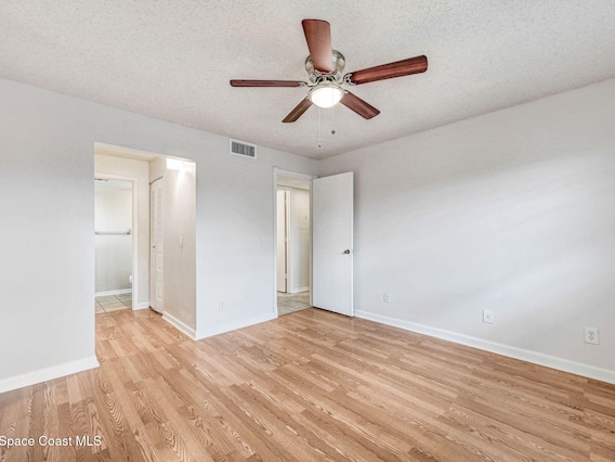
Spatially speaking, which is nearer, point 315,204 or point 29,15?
point 29,15

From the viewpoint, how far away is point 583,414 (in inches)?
75.7

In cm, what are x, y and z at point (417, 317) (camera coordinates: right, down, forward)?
(134, 105, 345)

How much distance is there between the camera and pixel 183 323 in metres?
3.43

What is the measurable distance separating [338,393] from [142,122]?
3103mm

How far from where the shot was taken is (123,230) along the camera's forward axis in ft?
17.9

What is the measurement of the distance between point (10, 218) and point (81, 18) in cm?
162

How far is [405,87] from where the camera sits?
7.63 feet

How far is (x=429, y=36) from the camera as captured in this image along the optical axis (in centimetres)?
175

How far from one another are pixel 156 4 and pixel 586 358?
4.01 metres

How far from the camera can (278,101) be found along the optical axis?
2550mm

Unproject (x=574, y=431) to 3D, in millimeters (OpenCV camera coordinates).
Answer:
(1652, 1240, 1773)

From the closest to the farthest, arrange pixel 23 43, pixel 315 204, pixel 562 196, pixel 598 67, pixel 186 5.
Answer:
1. pixel 186 5
2. pixel 23 43
3. pixel 598 67
4. pixel 562 196
5. pixel 315 204

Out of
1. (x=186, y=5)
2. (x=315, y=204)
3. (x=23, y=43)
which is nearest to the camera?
(x=186, y=5)

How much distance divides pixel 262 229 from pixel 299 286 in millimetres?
2259

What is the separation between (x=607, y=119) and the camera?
2.34m

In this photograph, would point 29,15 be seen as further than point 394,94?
No

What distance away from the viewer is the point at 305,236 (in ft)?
19.3

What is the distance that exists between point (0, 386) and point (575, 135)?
5.09 meters

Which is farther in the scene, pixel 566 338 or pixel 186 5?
pixel 566 338

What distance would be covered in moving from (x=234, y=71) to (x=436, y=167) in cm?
243

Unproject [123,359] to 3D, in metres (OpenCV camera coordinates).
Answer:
(-1.77, 1.24, 2.65)

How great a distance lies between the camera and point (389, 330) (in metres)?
3.52
